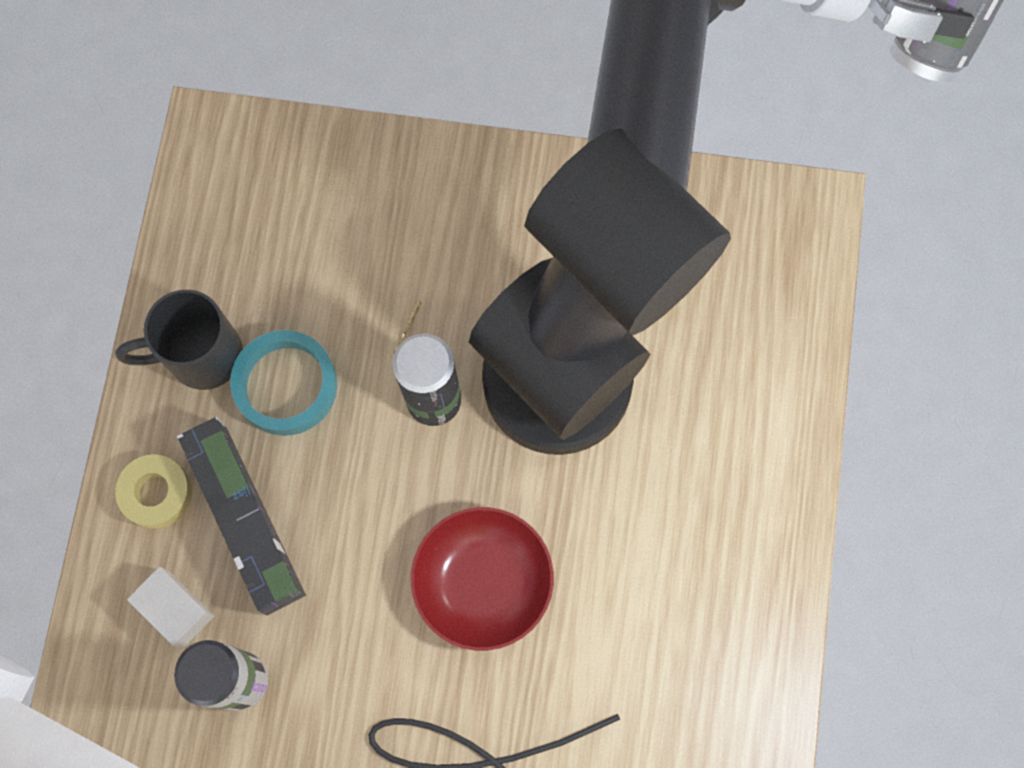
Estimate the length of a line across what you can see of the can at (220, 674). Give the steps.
Physical size ≈ 5.1 cm
Edges: (216, 707), (225, 644)
Size in the image = √((225 - 216)² + (707 - 644)²) = 64 px
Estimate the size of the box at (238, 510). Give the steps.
Physical size ≈ 18.3 cm
Edges: (198, 426), (283, 606)
Size in the image = √((283 - 198)² + (606 - 426)²) = 199 px
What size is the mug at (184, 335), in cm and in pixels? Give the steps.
Physical size ≈ 9.0 cm
Edges: (145, 321), (238, 355)
Size in the image = √((238 - 145)² + (355 - 321)²) = 99 px
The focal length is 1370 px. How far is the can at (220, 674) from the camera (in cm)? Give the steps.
Distance = focal length · physical size / size in the image = 1370 · 5.1 / 64 = 109.2 cm
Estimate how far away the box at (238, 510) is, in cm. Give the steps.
Distance = focal length · physical size / size in the image = 1370 · 18.3 / 199 = 126.0 cm
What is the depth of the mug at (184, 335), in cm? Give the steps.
Distance = focal length · physical size / size in the image = 1370 · 9.0 / 99 = 124.5 cm
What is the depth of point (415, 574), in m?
1.230
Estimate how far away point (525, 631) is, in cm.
121.2
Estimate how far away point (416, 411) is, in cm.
124.8
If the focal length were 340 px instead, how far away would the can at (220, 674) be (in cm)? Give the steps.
Distance = focal length · physical size / size in the image = 340 · 5.1 / 64 = 27.1 cm
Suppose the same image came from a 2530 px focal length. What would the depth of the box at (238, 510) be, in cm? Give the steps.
Distance = focal length · physical size / size in the image = 2530 · 18.3 / 199 = 232.7 cm
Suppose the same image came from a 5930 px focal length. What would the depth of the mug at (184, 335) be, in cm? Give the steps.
Distance = focal length · physical size / size in the image = 5930 · 9.0 / 99 = 539.1 cm
